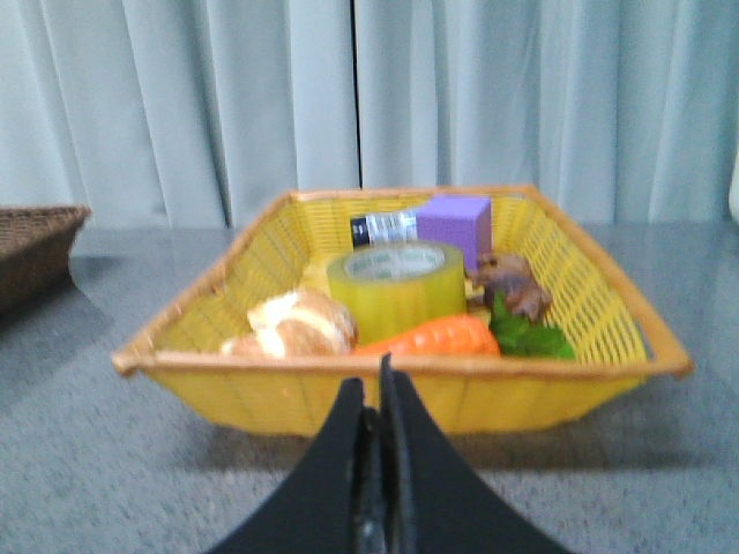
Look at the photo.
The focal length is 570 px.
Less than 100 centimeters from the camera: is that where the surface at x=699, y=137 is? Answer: yes
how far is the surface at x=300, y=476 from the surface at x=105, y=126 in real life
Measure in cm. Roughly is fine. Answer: Roughly 82 centimeters in a straight line.
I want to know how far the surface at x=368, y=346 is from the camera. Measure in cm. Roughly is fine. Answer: About 36 centimeters from the camera.
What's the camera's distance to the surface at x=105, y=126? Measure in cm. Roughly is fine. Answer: The camera is 78 centimeters from the surface at x=105, y=126.
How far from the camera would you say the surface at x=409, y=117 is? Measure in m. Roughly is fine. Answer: 0.75 meters or so.
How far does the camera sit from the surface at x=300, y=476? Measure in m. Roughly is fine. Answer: 0.08 meters from the camera.
